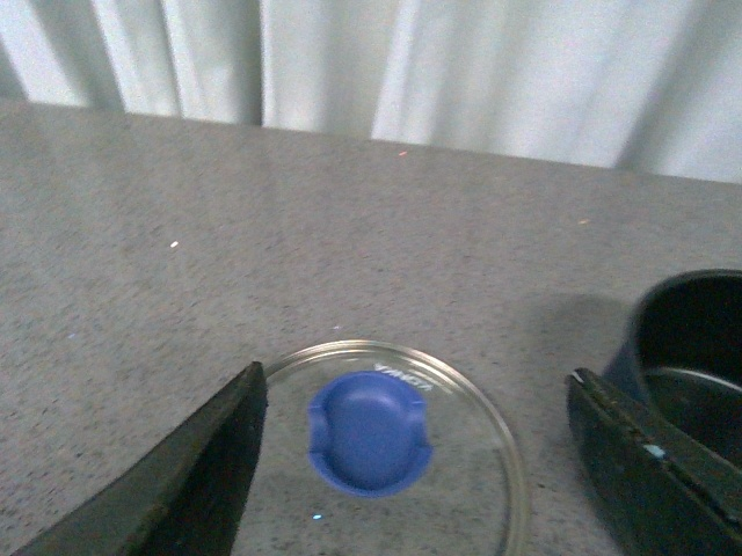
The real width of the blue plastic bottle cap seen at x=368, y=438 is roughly 5 centimetres.
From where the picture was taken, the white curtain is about 46 centimetres away.
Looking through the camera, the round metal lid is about 23 centimetres away.
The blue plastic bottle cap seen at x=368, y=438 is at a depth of 21 centimetres.
